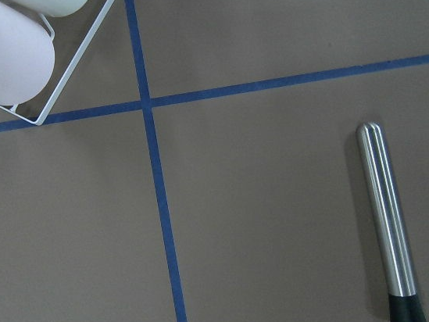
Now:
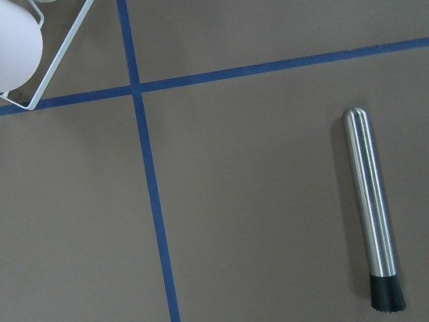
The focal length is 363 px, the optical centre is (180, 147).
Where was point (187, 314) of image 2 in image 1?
out of view
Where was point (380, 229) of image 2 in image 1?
[398, 246]
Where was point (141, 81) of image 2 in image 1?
[152, 96]
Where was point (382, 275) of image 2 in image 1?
[402, 294]
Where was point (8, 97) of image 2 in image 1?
[16, 111]
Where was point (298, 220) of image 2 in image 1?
[313, 238]
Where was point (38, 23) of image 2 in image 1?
[50, 36]
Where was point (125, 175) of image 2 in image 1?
[134, 191]
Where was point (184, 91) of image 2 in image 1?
[195, 105]
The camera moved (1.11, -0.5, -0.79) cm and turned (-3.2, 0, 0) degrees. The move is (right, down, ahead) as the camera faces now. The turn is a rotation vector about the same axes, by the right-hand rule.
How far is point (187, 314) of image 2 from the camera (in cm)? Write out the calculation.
In image 1: out of view, so can't triangulate
Depth by eye ≈ 38.0 cm
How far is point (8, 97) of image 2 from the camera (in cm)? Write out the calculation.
In image 1: (16, 111)
Lens distortion: small
Corrected for the turn = (16, 111) rotated by (3.2, 0, 0) degrees = (15, 90)
Shift in x = 15 - 8 = 7 px, too small to triangulate
Depth by eye ≈ 37.8 cm
